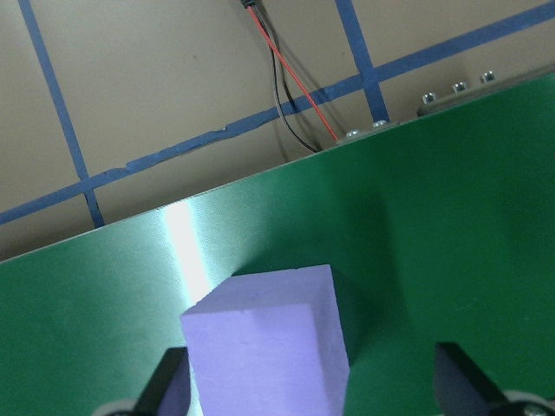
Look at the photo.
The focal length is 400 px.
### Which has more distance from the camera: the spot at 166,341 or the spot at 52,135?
spot at 52,135

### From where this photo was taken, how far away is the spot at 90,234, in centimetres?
25.1

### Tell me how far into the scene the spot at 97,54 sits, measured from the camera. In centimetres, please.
31.4

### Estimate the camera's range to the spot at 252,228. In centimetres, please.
22.4

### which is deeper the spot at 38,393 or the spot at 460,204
spot at 38,393

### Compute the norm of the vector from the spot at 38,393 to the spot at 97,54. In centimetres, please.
25.3

